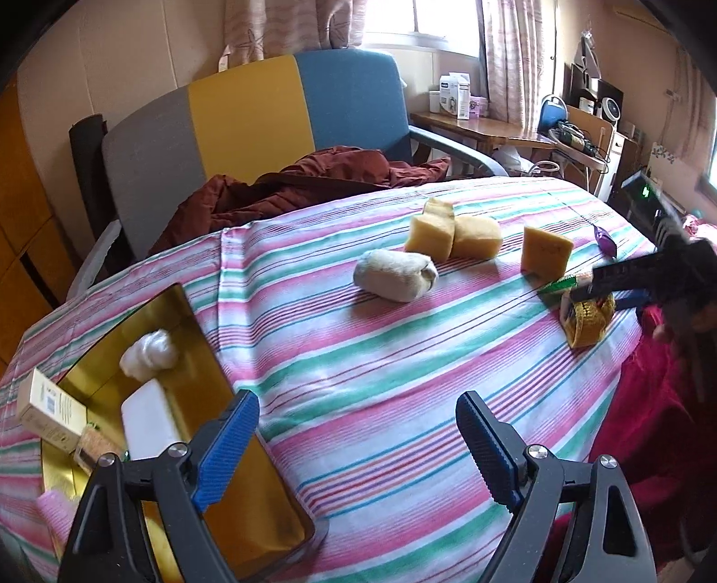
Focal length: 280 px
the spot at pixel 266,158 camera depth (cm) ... 81.7
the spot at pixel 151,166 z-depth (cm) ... 67.8
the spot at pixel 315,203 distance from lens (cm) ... 53.5
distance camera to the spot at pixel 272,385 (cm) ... 22.6
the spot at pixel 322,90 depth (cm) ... 76.0
